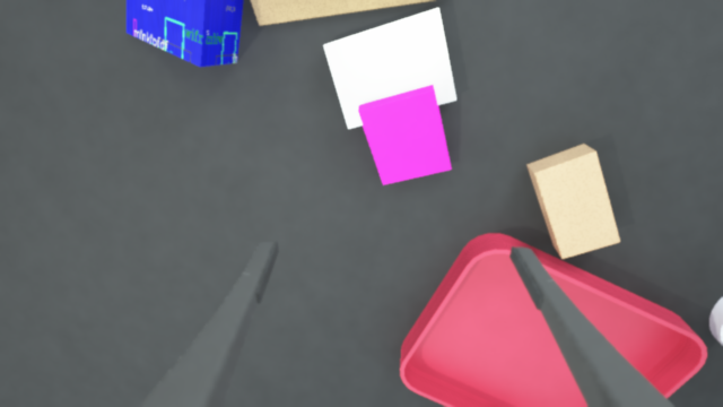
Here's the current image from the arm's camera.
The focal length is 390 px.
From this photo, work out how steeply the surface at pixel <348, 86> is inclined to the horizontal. approximately 0 degrees
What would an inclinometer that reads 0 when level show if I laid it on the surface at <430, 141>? approximately 17 degrees
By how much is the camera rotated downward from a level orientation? approximately 66 degrees
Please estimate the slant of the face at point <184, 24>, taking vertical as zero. approximately 59 degrees
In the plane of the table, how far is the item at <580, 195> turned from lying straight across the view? approximately 65 degrees
